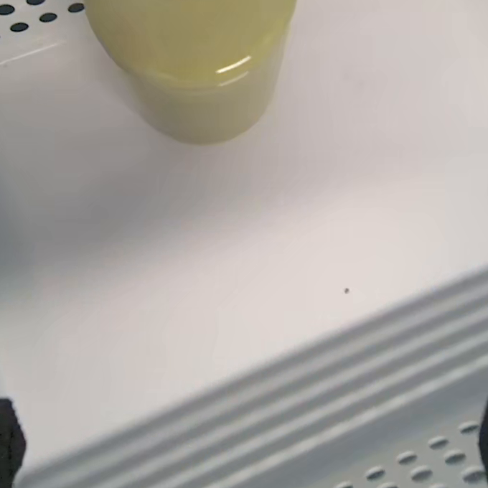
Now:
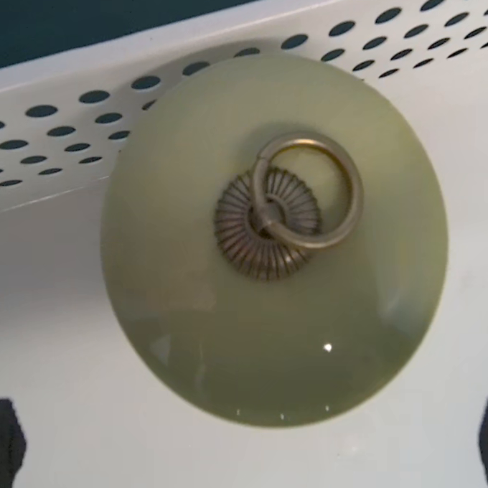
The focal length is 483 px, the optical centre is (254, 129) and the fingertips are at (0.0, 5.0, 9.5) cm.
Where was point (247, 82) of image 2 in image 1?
out of view
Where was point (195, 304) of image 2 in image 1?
[146, 12]
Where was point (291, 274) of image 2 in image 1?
out of view
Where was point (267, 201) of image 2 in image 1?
out of view
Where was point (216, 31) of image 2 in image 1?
out of view
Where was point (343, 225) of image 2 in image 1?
out of view
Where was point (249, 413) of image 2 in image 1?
[185, 70]
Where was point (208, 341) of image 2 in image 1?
[154, 32]
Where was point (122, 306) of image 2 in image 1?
[104, 26]
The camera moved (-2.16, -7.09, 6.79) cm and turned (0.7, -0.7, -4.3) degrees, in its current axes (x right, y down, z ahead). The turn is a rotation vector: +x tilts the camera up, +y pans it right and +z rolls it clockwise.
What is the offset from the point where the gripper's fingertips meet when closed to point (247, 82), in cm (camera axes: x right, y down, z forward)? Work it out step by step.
Same point in image 1: out of view, so can't triangulate
Estimated depth: about 10.9 cm
Right of the camera = (x - centre x) * depth / focal length = (247 - 254) * 10.9 / 483 = -0.2 cm
Down from the camera = (y - centre y) * depth / focal length = (82 - 129) * 10.9 / 483 = -1.1 cm
From the fingertips = (right, down, depth) - fingertips = (-0.2, -1.1, 10.9) - (0.0, 5.0, 9.5) = (-0.2, -6.1, 1.4) cm
Would closing now pinch that exact spot? no
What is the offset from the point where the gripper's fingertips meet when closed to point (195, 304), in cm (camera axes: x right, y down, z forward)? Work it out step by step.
Same point in image 1: (146, 12)
Lens distortion: small, but non-square pixels can throw off triangulation
Estimated depth: about 9.6 cm
Right of the camera: about -1.2 cm
Down from the camera: about 3.2 cm
From the fingertips = (right, down, depth) - fingertips = (-1.2, 3.2, 9.6) - (0.0, 5.0, 9.5) = (-1.2, -1.8, 0.1) cm
Would closing now pinch that exact spot? maybe
